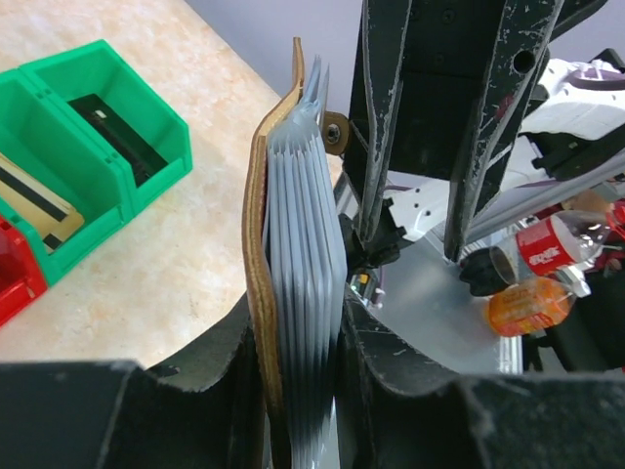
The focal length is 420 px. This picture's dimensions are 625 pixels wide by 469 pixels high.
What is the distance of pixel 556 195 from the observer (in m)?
0.843

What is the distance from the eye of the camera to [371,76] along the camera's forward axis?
0.562 ft

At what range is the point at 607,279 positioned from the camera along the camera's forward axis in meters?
2.568

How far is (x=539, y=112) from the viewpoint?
0.374 meters

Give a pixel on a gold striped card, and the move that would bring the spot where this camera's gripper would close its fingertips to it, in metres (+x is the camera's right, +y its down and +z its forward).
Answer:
(25,191), offset (-0.292, -0.064, 0.274)

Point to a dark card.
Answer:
(114, 132)

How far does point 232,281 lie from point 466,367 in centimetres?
52.6

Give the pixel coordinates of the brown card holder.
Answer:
(257, 225)

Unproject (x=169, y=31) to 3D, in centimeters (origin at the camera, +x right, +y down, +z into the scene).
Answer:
(-24.2, -34.2, 70.1)

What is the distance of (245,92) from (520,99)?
0.656 meters

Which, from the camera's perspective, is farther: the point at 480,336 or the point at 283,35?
the point at 480,336

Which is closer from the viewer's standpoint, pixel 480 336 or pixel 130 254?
pixel 130 254

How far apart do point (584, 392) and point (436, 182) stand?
0.563 metres

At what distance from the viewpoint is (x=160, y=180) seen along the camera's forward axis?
50.8 centimetres

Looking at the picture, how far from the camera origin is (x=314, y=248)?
3.59 inches

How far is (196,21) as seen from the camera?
0.764 m

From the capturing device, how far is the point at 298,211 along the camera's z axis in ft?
0.311

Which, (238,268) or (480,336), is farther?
(480,336)

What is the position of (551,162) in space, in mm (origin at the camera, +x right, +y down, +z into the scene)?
(278, -84, 497)

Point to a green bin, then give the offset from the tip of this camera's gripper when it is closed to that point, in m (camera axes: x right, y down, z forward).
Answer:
(164, 137), offset (-0.186, -0.144, 0.386)

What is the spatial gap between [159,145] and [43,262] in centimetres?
22.7
